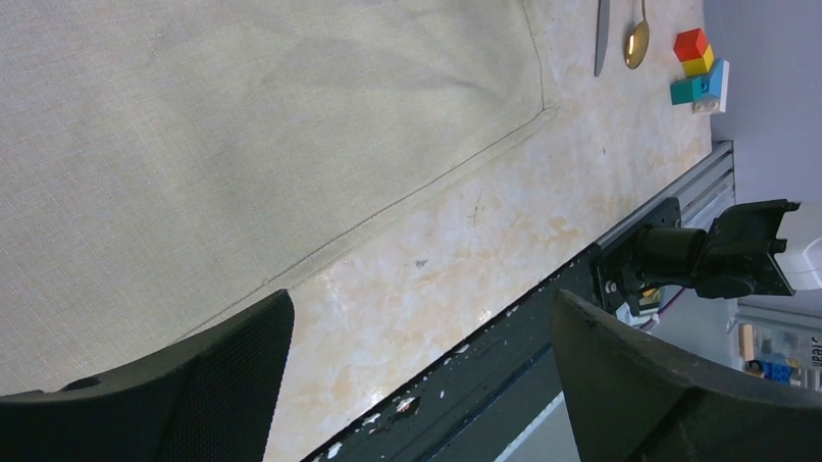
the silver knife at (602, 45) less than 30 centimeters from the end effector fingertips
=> no
